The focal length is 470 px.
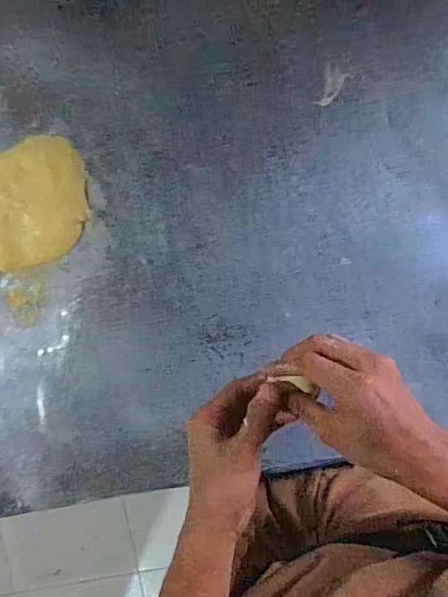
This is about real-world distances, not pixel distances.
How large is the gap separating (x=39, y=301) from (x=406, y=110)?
0.415m

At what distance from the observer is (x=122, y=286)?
47.1 centimetres

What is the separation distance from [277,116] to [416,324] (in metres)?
0.249

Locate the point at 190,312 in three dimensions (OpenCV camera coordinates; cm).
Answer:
(-3.4, 1.4, 46.6)

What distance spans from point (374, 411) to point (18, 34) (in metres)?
0.503

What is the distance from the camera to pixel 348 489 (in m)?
0.412

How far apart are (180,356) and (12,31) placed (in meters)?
0.378

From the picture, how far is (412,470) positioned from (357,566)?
9.3 cm

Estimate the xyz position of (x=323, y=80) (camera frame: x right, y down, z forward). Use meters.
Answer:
(0.099, -0.217, 0.475)

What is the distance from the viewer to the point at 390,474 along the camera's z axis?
32.0 cm

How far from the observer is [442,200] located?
1.522ft

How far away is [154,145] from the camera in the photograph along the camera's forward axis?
47.4 centimetres

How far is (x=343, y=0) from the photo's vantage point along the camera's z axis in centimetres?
48.4

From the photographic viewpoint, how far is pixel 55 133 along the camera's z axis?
0.483 metres

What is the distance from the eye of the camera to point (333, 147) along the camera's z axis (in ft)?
1.537

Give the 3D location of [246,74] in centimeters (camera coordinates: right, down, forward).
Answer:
(2.3, -22.6, 48.1)

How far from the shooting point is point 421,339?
1.515 feet

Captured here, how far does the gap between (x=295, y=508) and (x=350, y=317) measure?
0.625 ft
